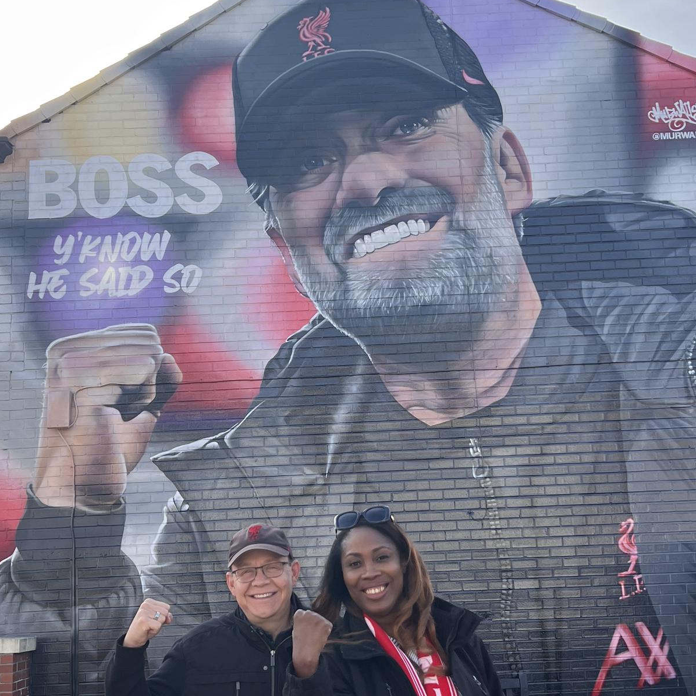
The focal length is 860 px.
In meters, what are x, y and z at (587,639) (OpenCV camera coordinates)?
(2.06, 2.51, 7.27)

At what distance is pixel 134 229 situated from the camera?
8.23m

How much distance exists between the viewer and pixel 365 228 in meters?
8.06

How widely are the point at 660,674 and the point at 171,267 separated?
5670 millimetres

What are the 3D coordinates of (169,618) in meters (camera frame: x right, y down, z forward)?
(-0.63, 0.95, 3.01)

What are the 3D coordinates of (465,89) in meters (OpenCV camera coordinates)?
(1.16, -2.54, 8.42)

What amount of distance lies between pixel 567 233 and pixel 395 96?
7.00 ft

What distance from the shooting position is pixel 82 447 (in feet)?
25.6

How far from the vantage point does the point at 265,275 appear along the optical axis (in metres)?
8.11

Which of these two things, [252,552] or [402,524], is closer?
[252,552]

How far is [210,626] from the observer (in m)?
3.16

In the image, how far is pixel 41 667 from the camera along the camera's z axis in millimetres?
7338

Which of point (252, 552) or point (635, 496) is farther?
point (635, 496)

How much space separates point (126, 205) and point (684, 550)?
6045 millimetres

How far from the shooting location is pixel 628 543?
7439 millimetres

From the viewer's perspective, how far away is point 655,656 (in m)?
7.21

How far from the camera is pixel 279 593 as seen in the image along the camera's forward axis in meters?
3.11

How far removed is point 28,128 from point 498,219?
4656 millimetres

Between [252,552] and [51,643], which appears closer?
[252,552]

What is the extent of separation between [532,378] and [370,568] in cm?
513

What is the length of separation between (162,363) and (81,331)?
2.69 ft
